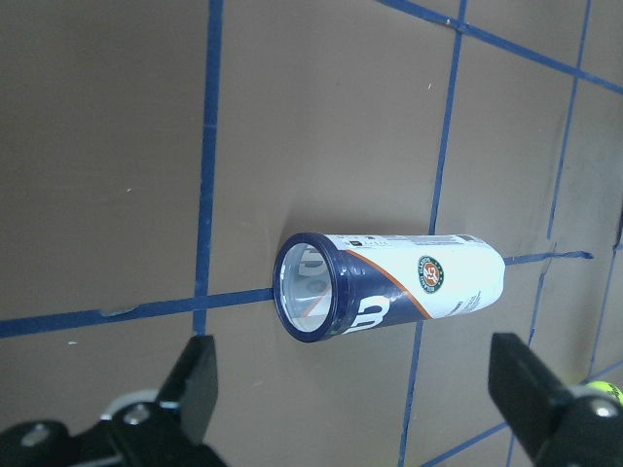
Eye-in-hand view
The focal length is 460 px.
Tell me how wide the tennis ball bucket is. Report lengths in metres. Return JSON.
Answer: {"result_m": 0.068}
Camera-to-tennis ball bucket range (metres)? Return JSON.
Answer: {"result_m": 0.295}
